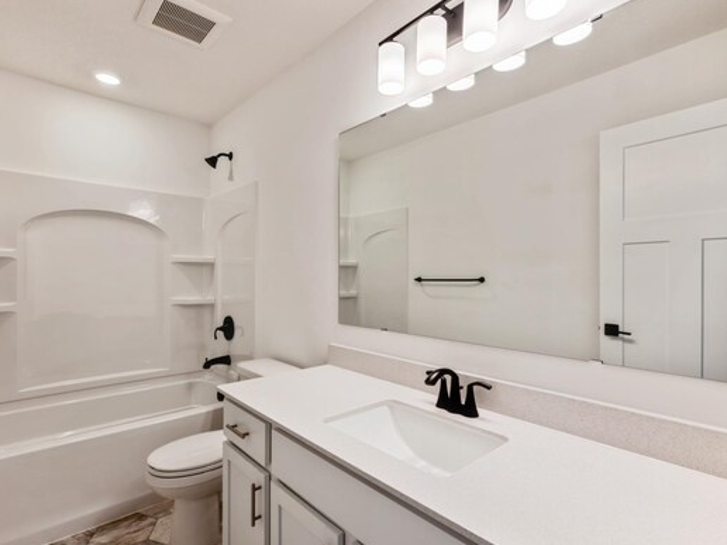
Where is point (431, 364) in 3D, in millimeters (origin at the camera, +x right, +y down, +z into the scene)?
(266, 357, 1494)

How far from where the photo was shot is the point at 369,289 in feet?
5.82

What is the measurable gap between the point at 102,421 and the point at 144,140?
211cm

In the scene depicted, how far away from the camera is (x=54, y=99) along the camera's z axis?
2531mm

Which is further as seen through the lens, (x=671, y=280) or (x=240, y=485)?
(x=240, y=485)

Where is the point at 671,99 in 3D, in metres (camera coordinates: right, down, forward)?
(0.76, -0.43, 0.96)

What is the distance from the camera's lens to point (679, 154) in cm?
94

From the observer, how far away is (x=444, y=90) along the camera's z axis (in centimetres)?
146

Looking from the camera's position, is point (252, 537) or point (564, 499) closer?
point (564, 499)

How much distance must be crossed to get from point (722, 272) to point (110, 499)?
9.45 ft

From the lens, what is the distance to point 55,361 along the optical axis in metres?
2.54

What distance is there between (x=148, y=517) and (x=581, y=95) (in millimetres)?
2873

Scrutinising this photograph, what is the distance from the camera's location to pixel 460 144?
56.1 inches

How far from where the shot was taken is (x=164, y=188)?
9.96ft

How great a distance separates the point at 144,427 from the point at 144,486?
35 centimetres

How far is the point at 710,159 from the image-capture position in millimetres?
904

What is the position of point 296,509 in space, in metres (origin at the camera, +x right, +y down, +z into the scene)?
(-0.20, 0.70, 1.13)

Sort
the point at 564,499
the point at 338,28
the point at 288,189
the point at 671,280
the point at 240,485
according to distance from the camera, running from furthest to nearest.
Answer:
the point at 288,189, the point at 338,28, the point at 240,485, the point at 671,280, the point at 564,499

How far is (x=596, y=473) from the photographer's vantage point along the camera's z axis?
2.88ft

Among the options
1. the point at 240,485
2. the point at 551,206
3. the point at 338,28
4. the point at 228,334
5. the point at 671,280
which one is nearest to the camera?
the point at 671,280

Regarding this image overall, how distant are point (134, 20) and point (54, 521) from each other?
103 inches

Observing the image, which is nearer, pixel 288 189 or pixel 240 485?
pixel 240 485

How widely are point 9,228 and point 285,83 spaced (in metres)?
2.00
